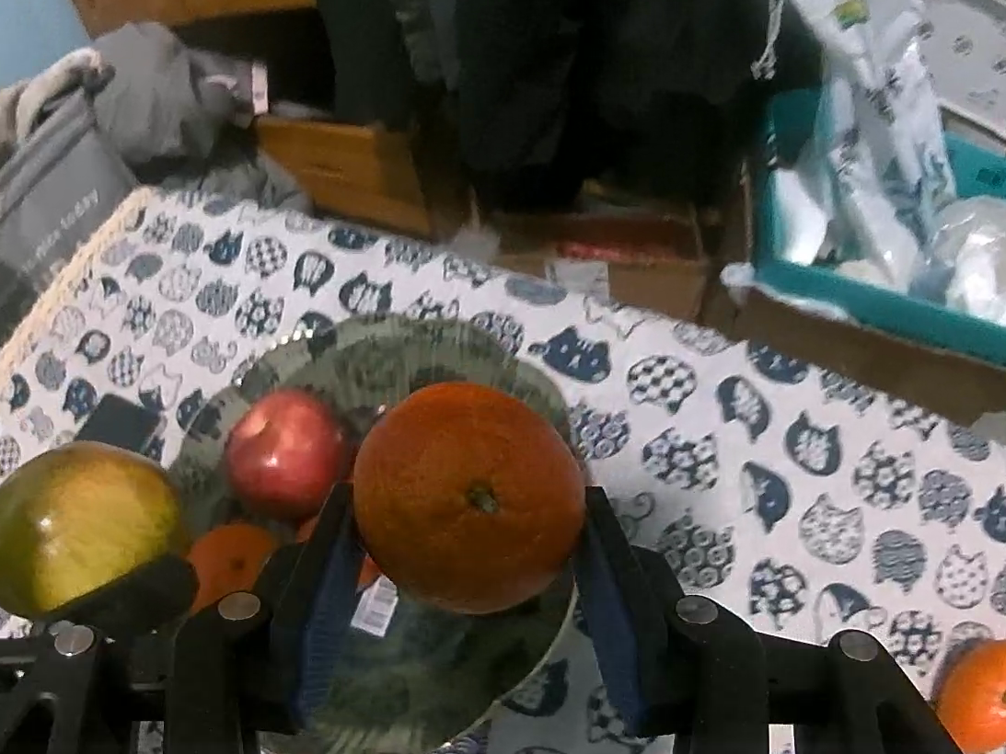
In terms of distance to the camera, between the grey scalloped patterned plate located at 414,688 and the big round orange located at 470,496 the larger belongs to the grey scalloped patterned plate.
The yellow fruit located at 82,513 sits 13cm from the camera.
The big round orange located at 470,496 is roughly 4cm across.
